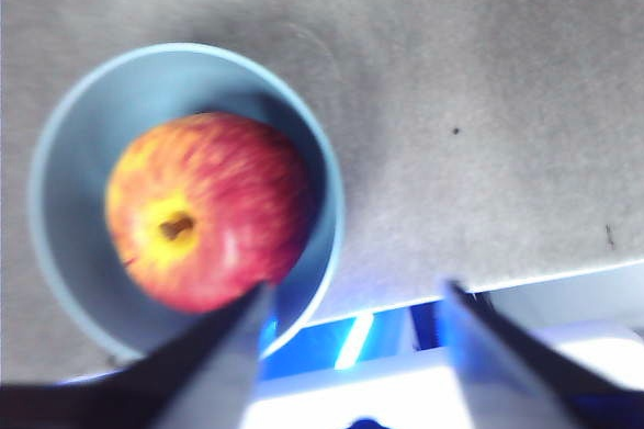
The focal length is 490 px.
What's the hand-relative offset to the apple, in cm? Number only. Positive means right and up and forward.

[-5.1, 1.0, 4.0]

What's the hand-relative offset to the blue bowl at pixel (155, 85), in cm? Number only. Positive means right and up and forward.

[-8.2, 4.2, 8.8]

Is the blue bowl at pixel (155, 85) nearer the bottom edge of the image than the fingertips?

no

